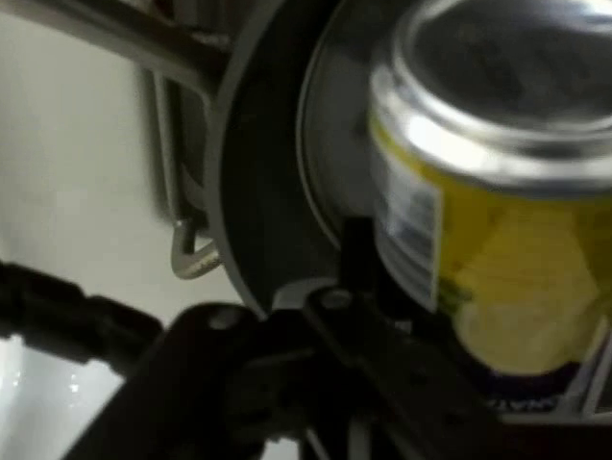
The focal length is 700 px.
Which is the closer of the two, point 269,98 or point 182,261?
Point 269,98

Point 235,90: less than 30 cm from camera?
Yes

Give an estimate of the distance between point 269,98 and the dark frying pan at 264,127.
About 0.8 cm

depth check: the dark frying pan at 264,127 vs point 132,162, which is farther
Point 132,162

